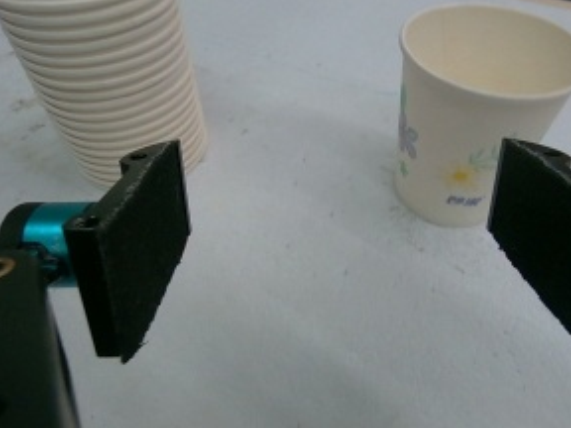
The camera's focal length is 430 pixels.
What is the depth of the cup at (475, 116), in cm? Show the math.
Physical size ~ 5.7 cm
Edges: (400, 113), (554, 120)
Size in pixels = sqrt((554 - 400)**2 + (120 - 113)**2) = 154 px
Distance from the camera = focal length * physical size / size in pixels = 430 * 5.7 / 154 = 15.9 cm
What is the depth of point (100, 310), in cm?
7.0
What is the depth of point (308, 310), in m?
0.18
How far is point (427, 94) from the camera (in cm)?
16.2
